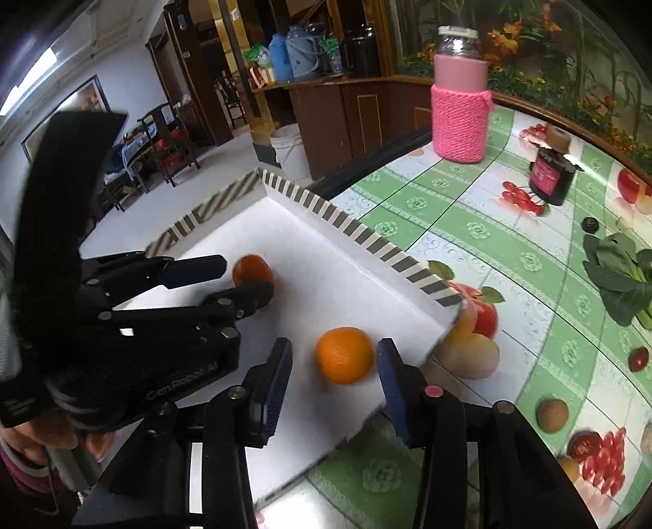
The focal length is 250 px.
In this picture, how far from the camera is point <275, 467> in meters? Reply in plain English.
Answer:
Looking through the camera, point <275, 467> is about 0.11 m away.
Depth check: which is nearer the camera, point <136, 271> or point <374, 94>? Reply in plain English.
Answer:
Of point <374, 94> and point <136, 271>, the one nearer the lens is point <136, 271>.
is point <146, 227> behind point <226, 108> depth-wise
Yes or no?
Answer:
no
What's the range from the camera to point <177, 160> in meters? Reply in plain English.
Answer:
From the viewpoint of this photo, point <177, 160> is 2.46 m away.
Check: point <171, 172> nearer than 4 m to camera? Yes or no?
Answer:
yes
